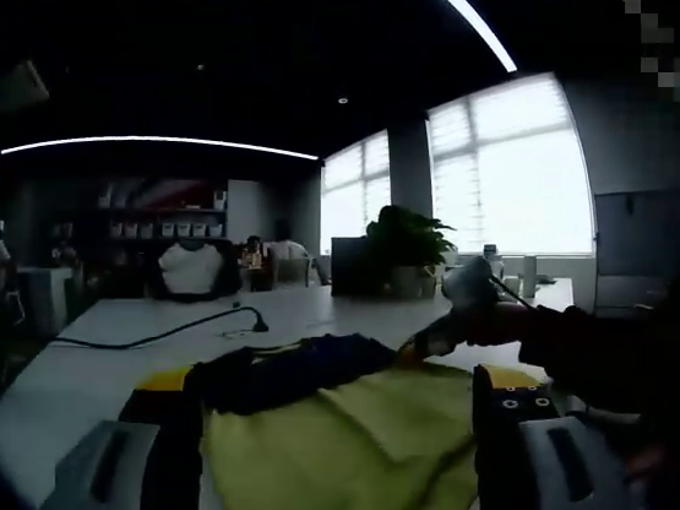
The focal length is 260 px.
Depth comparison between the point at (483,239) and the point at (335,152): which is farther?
It would be the point at (335,152).

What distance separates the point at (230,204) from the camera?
Roughly 4.98 meters from the viewpoint.

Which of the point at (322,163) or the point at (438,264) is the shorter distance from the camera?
The point at (438,264) is in front.

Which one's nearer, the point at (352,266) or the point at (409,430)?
The point at (409,430).

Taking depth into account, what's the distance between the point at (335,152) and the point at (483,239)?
Somewhere around 2.93 meters.

